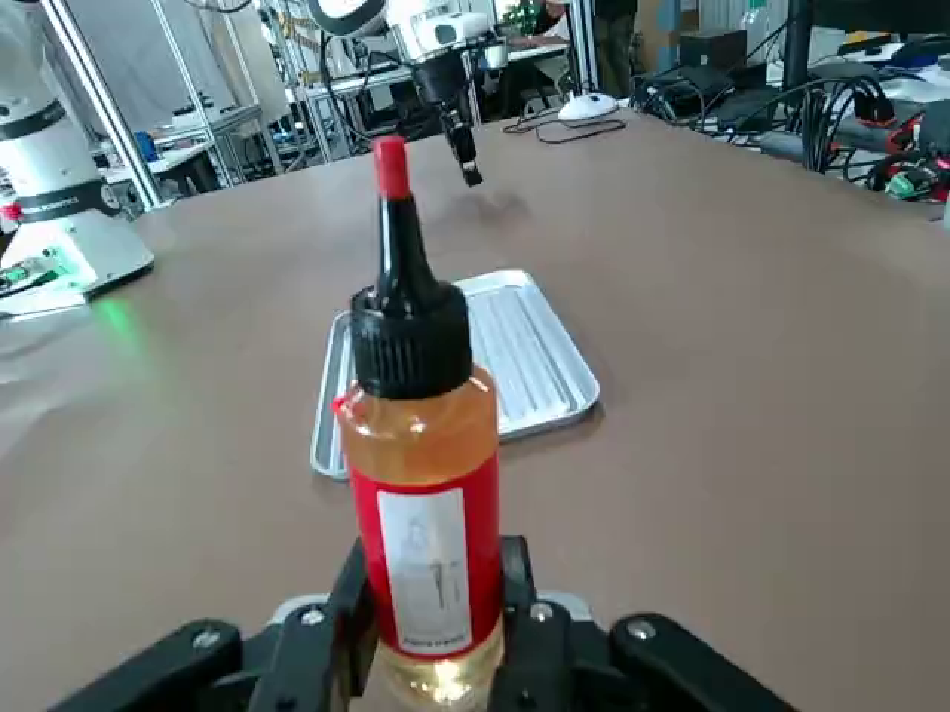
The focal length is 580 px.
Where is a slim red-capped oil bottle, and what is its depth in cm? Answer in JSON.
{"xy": [417, 414], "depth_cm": 10.5}
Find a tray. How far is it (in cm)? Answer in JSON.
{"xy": [545, 381], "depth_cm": 41.4}
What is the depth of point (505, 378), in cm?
43.0
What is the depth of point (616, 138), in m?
1.051
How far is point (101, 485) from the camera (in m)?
0.424
